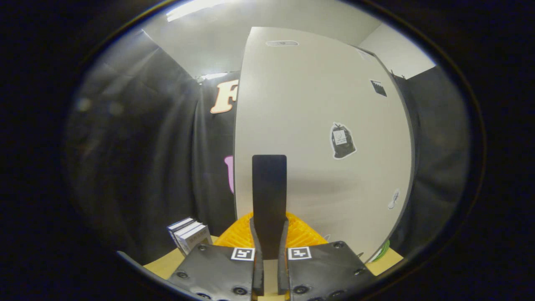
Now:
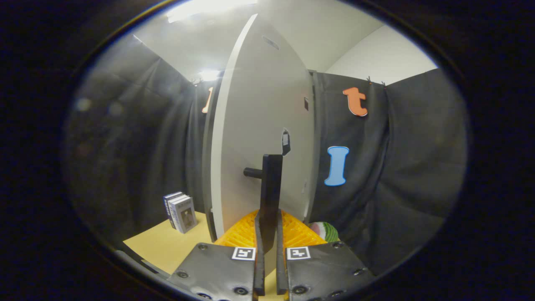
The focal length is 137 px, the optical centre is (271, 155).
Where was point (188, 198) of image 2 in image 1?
[201, 227]
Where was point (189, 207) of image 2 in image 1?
[205, 237]
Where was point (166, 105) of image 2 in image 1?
[164, 104]
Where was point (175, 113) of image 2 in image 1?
[176, 114]
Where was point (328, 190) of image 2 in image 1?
hidden
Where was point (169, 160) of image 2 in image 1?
[172, 174]
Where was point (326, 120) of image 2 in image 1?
hidden
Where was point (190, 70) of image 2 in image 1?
[191, 75]
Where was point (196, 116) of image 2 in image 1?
[202, 118]
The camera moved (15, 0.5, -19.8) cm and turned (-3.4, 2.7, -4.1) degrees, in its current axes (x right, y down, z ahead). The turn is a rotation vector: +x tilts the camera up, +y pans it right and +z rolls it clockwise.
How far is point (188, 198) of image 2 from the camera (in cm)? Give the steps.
Same point in image 1: (201, 227)
Lens distortion: too large to triangulate
Estimated depth ~ 63.0 cm
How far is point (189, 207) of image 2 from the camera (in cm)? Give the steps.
Same point in image 1: (205, 237)
Lens distortion: too large to triangulate
Estimated depth ~ 63.3 cm
